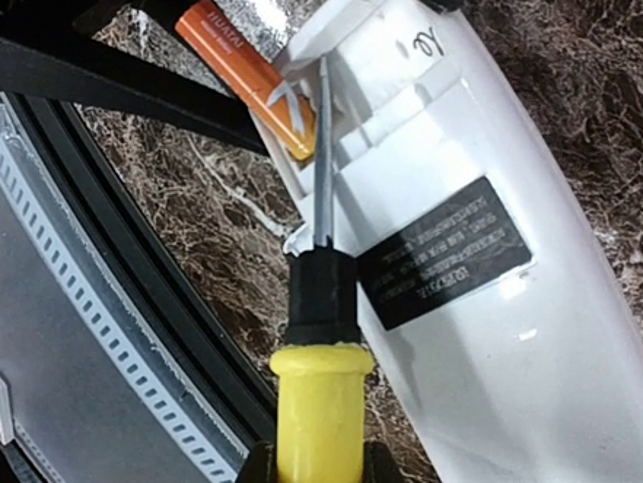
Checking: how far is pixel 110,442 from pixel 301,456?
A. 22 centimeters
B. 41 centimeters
B
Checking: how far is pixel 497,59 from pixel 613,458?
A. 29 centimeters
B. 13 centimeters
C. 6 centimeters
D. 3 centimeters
B
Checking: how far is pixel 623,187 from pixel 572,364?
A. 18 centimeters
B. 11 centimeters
B
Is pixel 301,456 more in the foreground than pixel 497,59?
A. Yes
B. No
A
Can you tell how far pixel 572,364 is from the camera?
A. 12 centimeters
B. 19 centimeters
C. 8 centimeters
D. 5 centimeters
C
